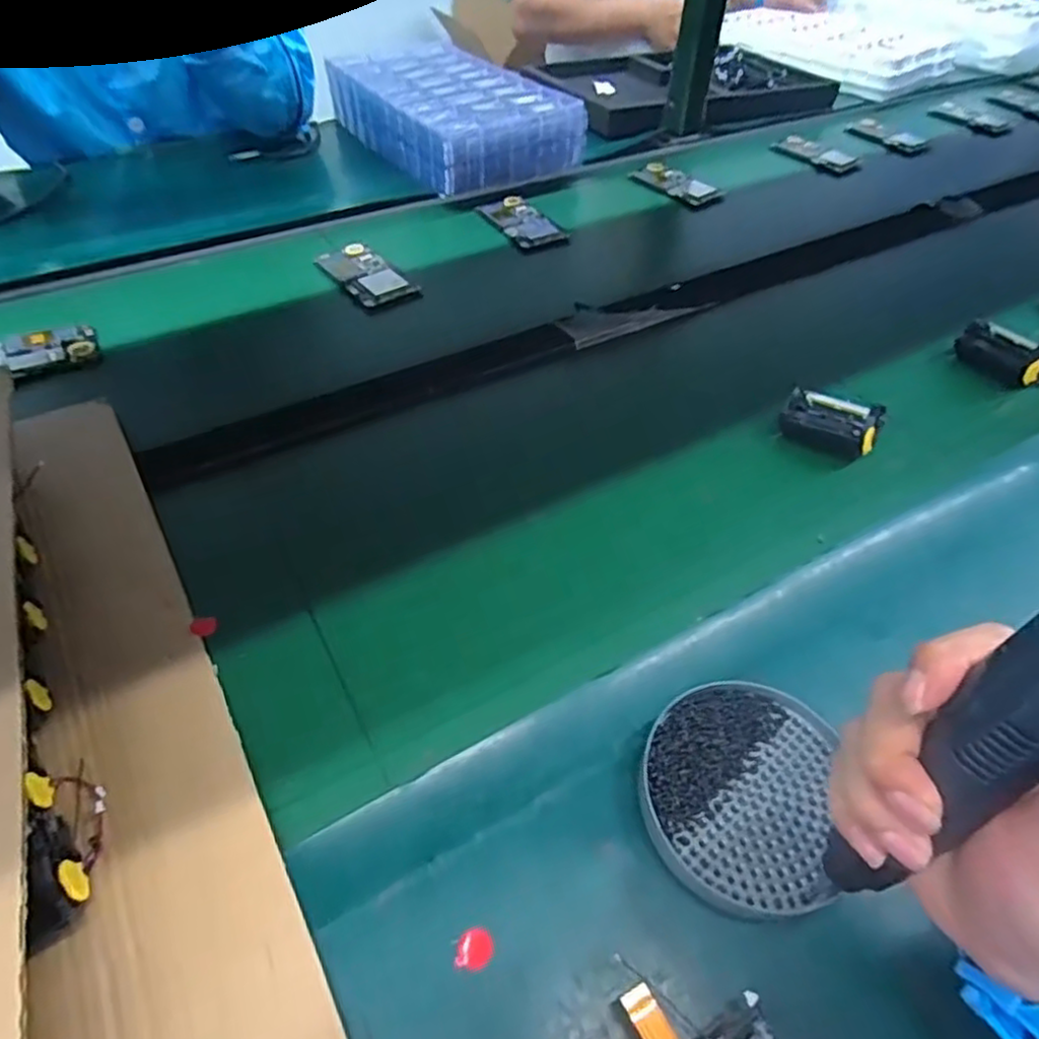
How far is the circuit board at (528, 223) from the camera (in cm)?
81.2
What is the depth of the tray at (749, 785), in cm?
36.2
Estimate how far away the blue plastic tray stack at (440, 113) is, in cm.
95.9
